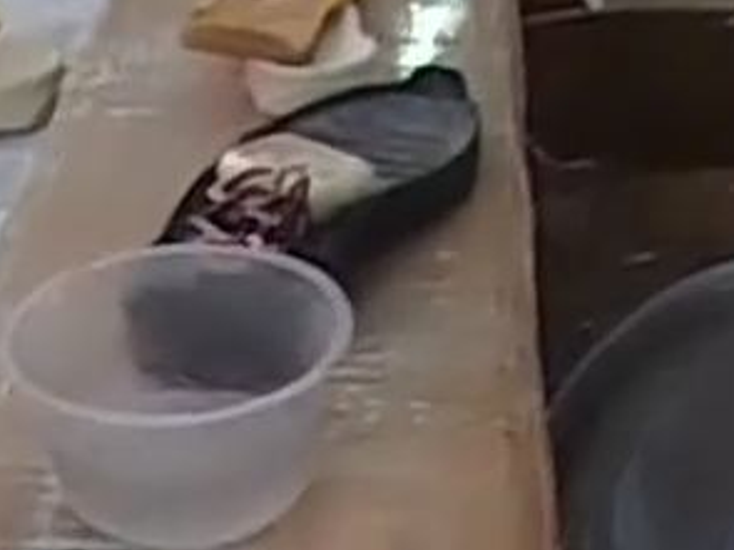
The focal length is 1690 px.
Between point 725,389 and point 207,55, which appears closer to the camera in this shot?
point 207,55

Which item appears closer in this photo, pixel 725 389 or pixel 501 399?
pixel 501 399

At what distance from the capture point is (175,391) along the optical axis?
0.75 metres

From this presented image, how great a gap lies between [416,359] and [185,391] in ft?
0.36

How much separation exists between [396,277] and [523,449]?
0.14 metres

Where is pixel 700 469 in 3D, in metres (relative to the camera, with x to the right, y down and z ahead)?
(0.244, 0.143, 1.268)

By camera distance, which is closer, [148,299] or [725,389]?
[148,299]

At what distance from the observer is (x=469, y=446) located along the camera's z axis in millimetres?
733

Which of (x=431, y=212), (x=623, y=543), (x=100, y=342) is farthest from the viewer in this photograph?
(x=623, y=543)

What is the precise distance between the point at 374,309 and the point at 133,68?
1.040ft

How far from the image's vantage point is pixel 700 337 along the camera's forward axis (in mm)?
1325

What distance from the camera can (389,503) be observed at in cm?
68.6

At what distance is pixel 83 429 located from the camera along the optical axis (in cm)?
62.9

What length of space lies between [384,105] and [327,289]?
1.036 feet

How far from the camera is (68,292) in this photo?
0.71 meters

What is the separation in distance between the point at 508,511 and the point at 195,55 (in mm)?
442

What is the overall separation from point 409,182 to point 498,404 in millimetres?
176

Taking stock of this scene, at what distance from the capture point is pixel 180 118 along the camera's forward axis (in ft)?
3.37

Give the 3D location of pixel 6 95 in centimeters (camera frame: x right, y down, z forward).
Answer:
(-24.0, -12.0, 111.6)

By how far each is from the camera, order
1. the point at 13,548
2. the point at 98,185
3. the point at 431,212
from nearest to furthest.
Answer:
the point at 13,548
the point at 431,212
the point at 98,185

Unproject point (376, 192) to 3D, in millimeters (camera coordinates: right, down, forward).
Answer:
(5, -41, 865)

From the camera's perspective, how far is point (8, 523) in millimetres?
684

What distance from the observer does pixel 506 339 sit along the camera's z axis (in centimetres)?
80.5
